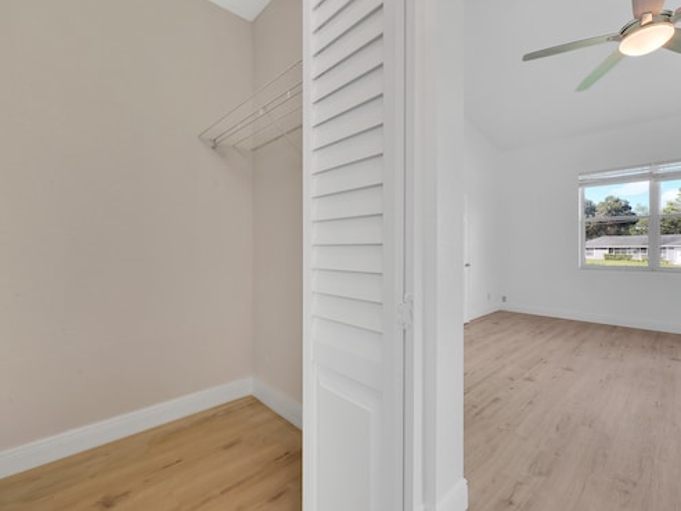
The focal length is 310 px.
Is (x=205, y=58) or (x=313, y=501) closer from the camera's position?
(x=313, y=501)

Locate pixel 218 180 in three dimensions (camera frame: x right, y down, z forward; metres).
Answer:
(-0.80, -0.51, 2.21)

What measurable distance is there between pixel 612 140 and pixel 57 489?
238 inches

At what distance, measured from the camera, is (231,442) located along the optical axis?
5.89 ft

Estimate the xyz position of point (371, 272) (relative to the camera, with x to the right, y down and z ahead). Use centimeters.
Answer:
(10, 5, 87)

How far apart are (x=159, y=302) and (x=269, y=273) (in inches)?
25.9

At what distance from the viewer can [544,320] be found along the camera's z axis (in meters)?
4.13

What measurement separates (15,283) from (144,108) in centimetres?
112

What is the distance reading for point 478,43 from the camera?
2.82 metres

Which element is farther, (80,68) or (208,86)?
(208,86)

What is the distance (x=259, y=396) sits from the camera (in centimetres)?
223

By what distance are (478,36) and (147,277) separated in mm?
3371

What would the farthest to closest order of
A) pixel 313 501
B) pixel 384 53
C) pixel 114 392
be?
pixel 114 392 > pixel 313 501 > pixel 384 53

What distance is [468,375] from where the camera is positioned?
2501mm

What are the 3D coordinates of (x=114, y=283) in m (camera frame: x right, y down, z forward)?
(-1.25, 0.16, 1.91)

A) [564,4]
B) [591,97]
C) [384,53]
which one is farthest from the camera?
[591,97]

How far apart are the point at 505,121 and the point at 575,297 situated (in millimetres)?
2725

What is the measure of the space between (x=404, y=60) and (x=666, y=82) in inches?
159

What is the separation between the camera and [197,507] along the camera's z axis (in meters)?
1.38

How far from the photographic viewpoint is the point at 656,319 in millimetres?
3416

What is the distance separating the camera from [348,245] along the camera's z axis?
37.5 inches

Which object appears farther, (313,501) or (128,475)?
(128,475)

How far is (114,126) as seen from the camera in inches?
74.8
